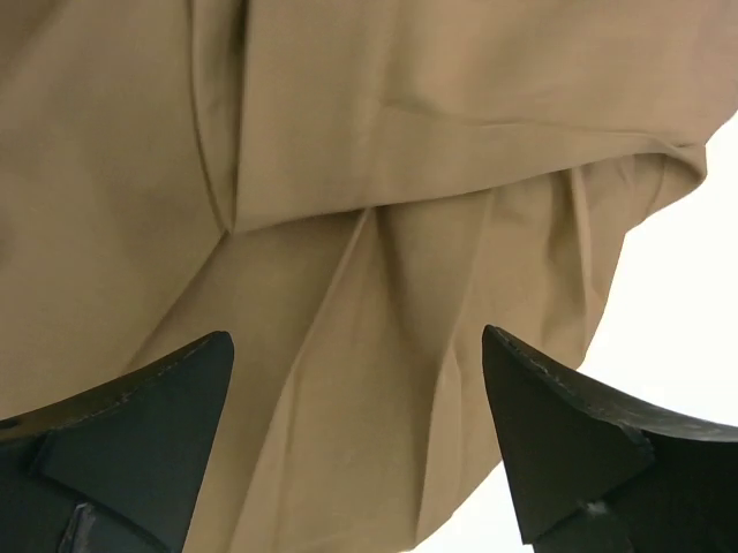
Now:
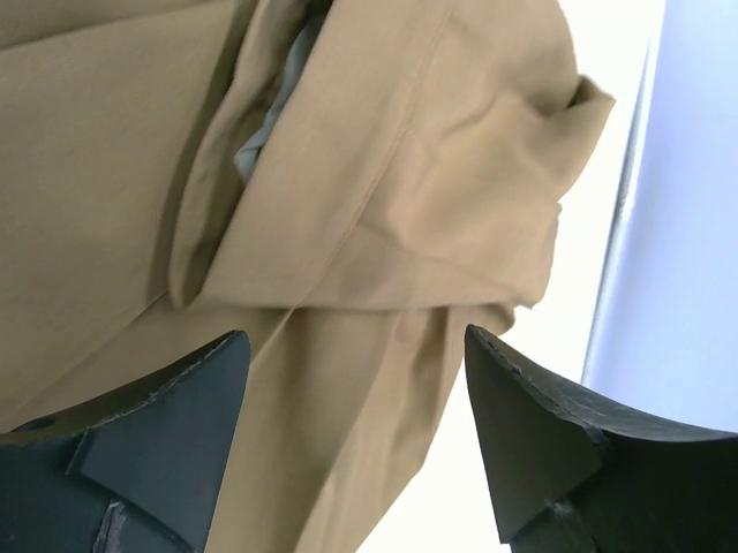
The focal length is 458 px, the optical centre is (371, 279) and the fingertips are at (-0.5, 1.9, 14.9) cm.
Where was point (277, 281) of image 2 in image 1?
[317, 188]
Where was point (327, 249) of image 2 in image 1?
[360, 141]
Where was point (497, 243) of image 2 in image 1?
[597, 78]
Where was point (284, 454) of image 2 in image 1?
[401, 355]
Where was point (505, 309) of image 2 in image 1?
[680, 157]
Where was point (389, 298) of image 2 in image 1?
[456, 180]
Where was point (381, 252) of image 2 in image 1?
[425, 130]
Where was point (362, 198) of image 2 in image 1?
[377, 76]
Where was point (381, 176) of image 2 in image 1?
[391, 45]
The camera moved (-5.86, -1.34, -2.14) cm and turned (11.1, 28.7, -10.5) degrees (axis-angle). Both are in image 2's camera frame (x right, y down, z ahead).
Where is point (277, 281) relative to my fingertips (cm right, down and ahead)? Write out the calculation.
Match in image 1: (317, 188)
Lens distortion: small
With the camera's turn undone = (317, 188) rotated by (-11.1, -28.7, 10.5) degrees = (65, 236)
Disparity in x = 65 − 277 = -212 px
Pixels from centre = 65 − 371 = -306 px
Depth = (focal length × move right − pixels from centre × move ahead) ÷ disparity = (458 × (-5.86) − (-306) × (-2.14)) ÷ (-212) = (-2683.88 − 654.84) ÷ (-212) = -3338.72 ÷ (-212) = 15.7 cm
Right of the camera = (x − centre x) × depth ÷ focal length = (277 − 371) × 15.7 ÷ 458 = -3.2 cm
Down from the camera = (y − centre y) × depth ÷ focal length = (281 − 279) × 15.7 ÷ 458 = 0.1 cm
From the fingertips = (right, down, depth) − fingertips = (-3.2, 0.1, 15.7) − (-0.5, 1.9, 14.9) = (-2.7, -1.8, 0.8) cm
Would closing now pinch that exact spot? no
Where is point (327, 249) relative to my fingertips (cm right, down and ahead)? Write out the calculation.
Match in image 1: (360, 141)
Lens distortion: small
With the camera's turn undone = (360, 141) rotated by (-11.1, -28.7, 10.5) degrees = (134, 200)
Disparity in x = 134 − 327 = -193 px
Pixels from centre = 134 − 371 = -237 px
Depth = (focal length × move right − pixels from centre × move ahead) ÷ disparity = (458 × (-5.86) − (-237) × (-2.14)) ÷ (-193) = (-2683.88 − 507.18) ÷ (-193) = -3191.06 ÷ (-193) = 16.5 cm
Right of the camera = (x − centre x) × depth ÷ focal length = (327 − 371) × 16.5 ÷ 458 = -1.6 cm
Down from the camera = (y − centre y) × depth ÷ focal length = (249 − 279) × 16.5 ÷ 458 = -1.1 cm
From the fingertips = (right, down, depth) − fingertips = (-1.6, -1.1, 16.5) − (-0.5, 1.9, 14.9) = (-1.1, -3.0, 1.6) cm
Would closing now pinch that exact spot? no
